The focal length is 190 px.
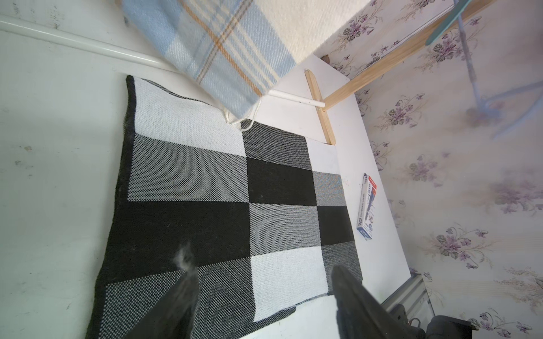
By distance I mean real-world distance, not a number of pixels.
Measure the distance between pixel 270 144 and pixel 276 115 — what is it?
8.3 cm

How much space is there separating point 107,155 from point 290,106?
0.365 m

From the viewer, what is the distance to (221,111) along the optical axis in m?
0.318

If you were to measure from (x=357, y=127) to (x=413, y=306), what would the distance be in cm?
54.0

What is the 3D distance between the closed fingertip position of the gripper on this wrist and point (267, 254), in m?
0.212

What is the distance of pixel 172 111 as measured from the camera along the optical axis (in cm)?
26.4

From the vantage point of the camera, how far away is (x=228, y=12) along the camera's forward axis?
0.176m

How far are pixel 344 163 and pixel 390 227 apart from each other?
0.891 ft

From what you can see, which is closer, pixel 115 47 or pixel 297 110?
pixel 115 47

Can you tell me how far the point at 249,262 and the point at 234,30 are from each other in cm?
26.7

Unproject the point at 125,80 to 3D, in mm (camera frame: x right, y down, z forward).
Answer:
(-185, -105, 246)

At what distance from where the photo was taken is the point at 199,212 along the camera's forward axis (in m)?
0.248

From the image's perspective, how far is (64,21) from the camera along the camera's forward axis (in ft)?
0.737

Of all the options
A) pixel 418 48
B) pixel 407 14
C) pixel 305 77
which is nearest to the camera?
pixel 418 48

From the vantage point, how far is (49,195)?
17.6 cm

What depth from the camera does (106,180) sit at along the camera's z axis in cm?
20.4

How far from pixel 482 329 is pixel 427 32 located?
76.9 cm

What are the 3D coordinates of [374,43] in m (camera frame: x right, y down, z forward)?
(0.386, -0.421, 0.686)

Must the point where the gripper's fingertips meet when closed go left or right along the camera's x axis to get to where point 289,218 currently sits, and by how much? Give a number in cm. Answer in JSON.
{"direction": "right", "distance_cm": 3.8}

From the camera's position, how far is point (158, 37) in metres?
0.215

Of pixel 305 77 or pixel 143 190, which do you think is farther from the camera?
pixel 305 77

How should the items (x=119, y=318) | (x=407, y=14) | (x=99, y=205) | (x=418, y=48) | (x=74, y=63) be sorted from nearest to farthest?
(x=119, y=318) → (x=99, y=205) → (x=74, y=63) → (x=418, y=48) → (x=407, y=14)

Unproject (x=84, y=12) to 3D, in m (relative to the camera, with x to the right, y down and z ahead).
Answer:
(-0.234, -0.185, 0.240)

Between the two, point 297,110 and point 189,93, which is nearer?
point 189,93

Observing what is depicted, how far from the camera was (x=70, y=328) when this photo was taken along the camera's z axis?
0.161m

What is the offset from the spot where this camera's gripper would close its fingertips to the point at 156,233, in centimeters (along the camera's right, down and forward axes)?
(-12.5, 1.9, 11.7)

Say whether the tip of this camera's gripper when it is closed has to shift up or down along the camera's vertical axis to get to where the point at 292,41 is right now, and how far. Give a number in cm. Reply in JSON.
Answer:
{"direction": "up", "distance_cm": 16.1}
